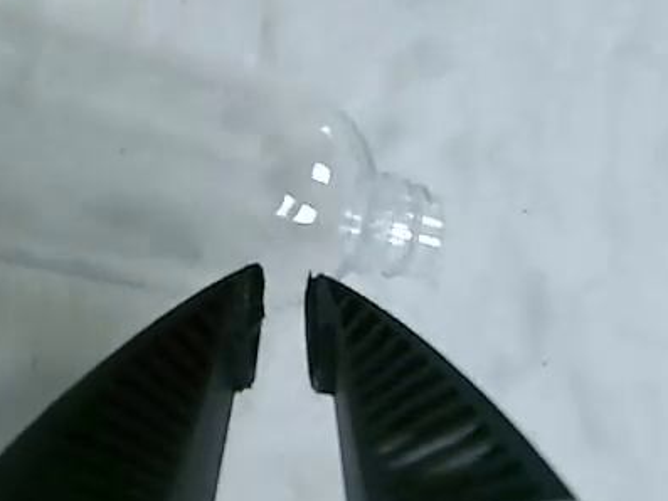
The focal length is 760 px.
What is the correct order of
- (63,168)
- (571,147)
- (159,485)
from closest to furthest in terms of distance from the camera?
1. (159,485)
2. (63,168)
3. (571,147)

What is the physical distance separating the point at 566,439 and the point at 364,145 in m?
0.09

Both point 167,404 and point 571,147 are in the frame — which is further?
point 571,147

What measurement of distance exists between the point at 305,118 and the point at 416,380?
0.09 metres

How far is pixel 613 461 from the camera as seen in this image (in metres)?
0.19

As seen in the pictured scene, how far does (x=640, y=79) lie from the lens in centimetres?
21.7

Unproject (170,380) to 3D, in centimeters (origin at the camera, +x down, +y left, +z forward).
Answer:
(1.9, 2.3, 10.9)

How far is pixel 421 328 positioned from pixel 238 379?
0.07 metres

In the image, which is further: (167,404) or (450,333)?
(450,333)

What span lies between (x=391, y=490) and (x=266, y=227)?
0.297 feet

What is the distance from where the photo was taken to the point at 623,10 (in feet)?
0.72

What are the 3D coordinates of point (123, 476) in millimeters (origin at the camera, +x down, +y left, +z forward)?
(27, 25, 91)

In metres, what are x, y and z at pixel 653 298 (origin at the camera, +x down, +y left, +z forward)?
(0.013, -0.086, 0.206)

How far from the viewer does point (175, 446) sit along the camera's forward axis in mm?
97

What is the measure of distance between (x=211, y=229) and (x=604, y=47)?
125 mm

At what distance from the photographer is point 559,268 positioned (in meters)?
0.20

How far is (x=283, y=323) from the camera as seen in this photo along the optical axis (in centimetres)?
17.0

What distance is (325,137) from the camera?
0.588 ft

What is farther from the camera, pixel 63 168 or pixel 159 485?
pixel 63 168

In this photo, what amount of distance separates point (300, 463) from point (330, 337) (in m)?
0.05

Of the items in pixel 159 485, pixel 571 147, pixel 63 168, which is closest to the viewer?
pixel 159 485

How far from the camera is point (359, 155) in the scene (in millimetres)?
182

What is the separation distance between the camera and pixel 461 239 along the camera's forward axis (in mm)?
188
